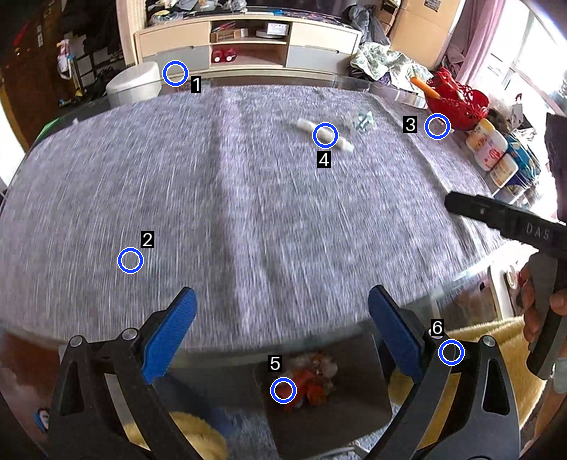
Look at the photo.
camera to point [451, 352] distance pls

0.050 m

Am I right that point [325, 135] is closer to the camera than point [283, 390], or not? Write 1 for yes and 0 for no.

1

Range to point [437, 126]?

0.396 m

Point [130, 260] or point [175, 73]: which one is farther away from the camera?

Point [175, 73]

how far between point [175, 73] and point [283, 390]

1.691 m

